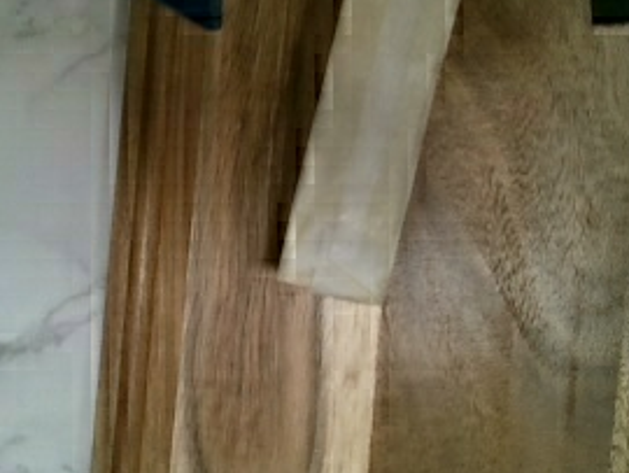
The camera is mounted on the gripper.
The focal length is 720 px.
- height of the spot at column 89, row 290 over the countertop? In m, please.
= 0.000
